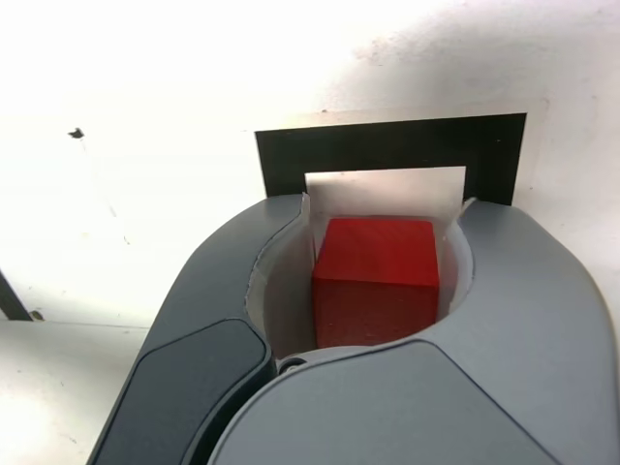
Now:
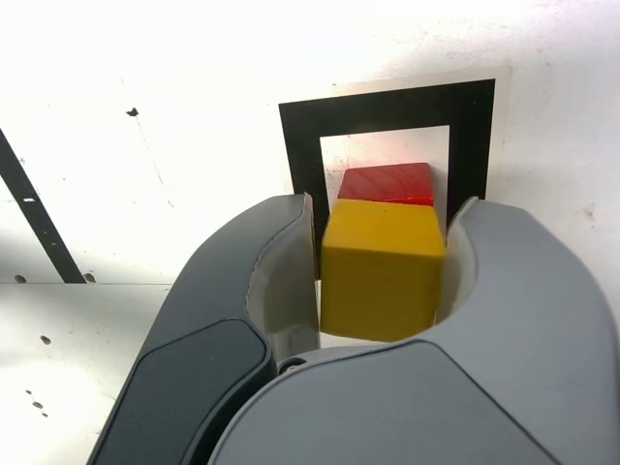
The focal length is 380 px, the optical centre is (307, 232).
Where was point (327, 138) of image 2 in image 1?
[315, 174]
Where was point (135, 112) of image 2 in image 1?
[79, 134]
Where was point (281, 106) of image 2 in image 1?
[258, 134]
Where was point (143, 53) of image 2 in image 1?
[87, 63]
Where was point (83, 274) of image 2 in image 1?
[29, 312]
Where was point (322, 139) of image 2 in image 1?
[308, 175]
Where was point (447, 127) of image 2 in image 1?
[462, 168]
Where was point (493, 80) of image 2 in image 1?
[524, 115]
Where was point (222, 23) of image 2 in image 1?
[184, 30]
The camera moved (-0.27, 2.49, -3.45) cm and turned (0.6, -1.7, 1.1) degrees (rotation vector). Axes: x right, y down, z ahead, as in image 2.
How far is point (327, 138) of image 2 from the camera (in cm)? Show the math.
Same point in image 1: (315, 174)
Lens distortion: small
With the camera's turn undone = (315, 174) rotated by (-0.6, 1.7, -1.1) degrees = (325, 178)
Parallax in y = 178 - 138 = 40 px
Pixels from centre = 178 - 232 = -54 px
Depth = (focal length · move down - pixels from centre · move ahead) / parallax = (380 · 2.49 - (-54) · (-3.45)) / 40 = (946.2 - 186.3) / 40 = 759.9 / 40 = 19.0 cm
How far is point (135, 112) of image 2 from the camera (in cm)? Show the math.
Same point in image 1: (79, 134)
Lens distortion: small
With the camera's turn undone = (79, 134) rotated by (-0.6, 1.7, -1.1) degrees = (93, 144)
Parallax in x = 93 - 135 = -42 px
Pixels from centre = 93 - 307 = -214 px
Depth = (focal length · move right - pixels from centre · move ahead) / parallax = (380 · (-0.27) - (-214) · (-3.45)) / (-42) = (-102.6 - 738.3) / (-42) = -840.9 / (-42) = 20.0 cm
